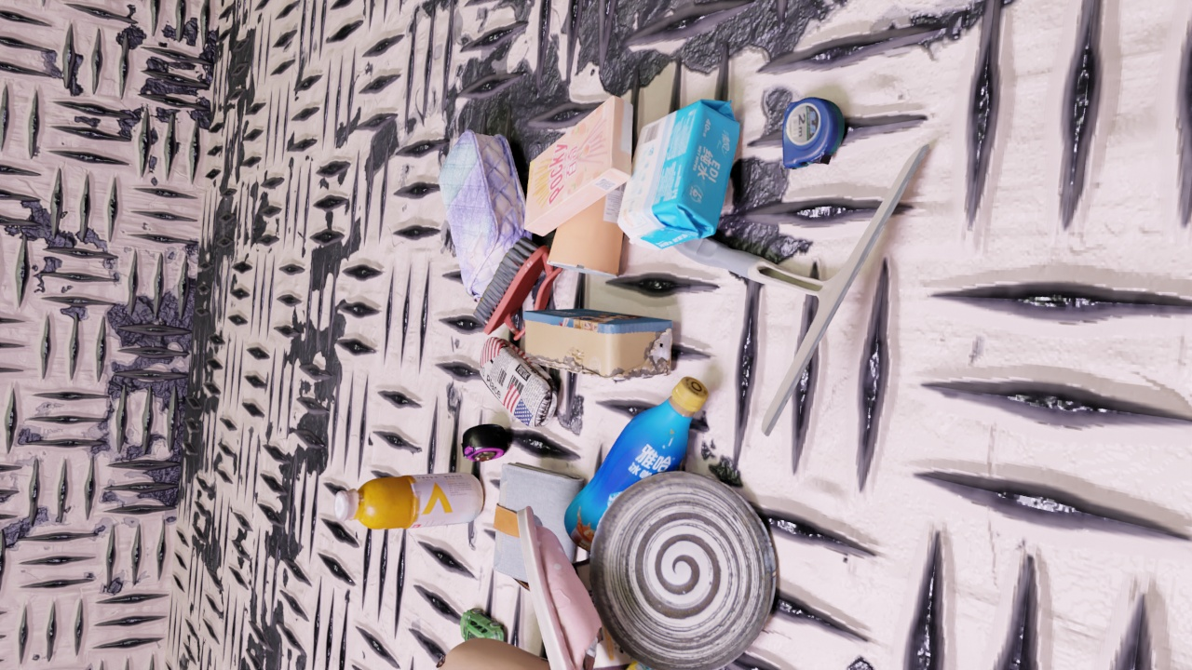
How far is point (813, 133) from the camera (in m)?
0.70
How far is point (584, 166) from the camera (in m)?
0.85
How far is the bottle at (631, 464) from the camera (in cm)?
83.4
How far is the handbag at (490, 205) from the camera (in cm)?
110.0
